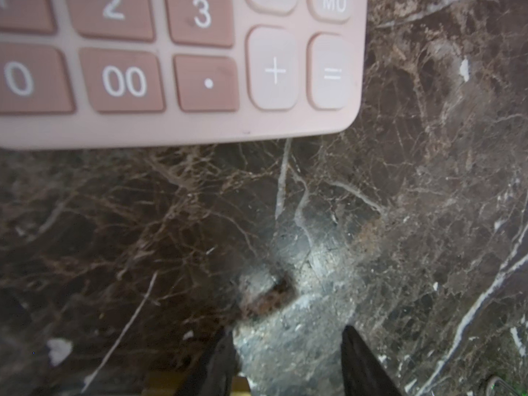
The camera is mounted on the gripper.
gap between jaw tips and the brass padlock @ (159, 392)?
4.6 centimeters
